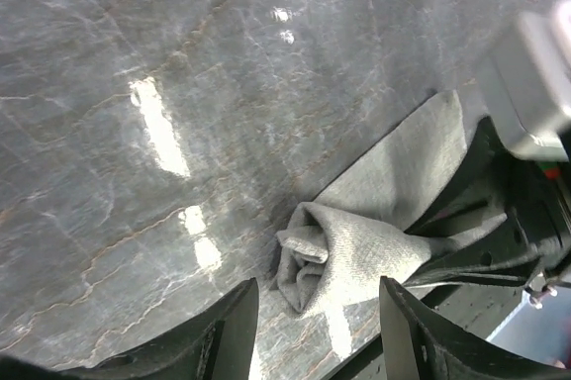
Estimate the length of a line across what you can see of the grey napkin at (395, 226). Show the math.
Physical span ≈ 7.2 cm
Opposite edges: (349, 168), (424, 261)
Span in the image = sqrt((424 - 349)^2 + (261 - 168)^2) = 119 px
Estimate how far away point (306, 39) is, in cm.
18.6
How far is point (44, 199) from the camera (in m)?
0.138
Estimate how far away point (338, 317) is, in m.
0.270
